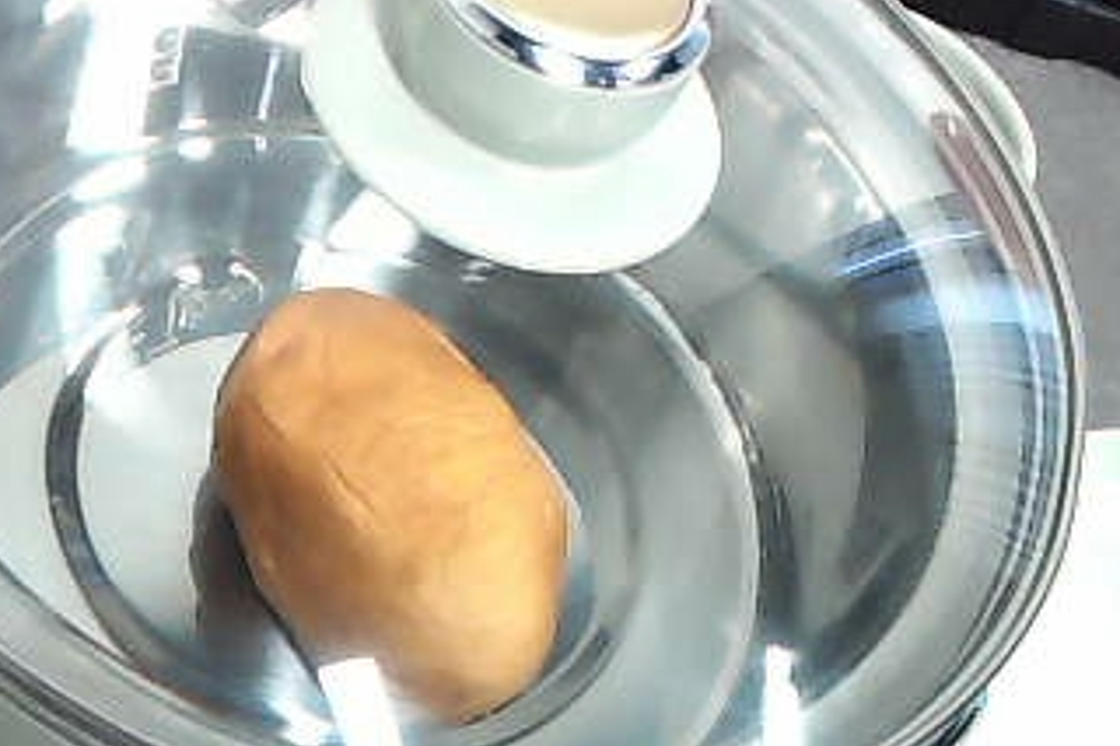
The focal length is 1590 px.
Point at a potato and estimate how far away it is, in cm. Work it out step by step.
Position in the image: (390, 492)
Opposite edges: (259, 330), (524, 683)
Size in the image = √((524 - 259)² + (683 - 330)²) = 441 px
Real size ≈ 8.5 cm
Depth = focal length × real size / size in the image = 1590 × 8.5 / 441 = 30.6 cm
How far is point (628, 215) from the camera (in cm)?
25.0
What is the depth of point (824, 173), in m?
0.350
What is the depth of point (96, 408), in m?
0.353
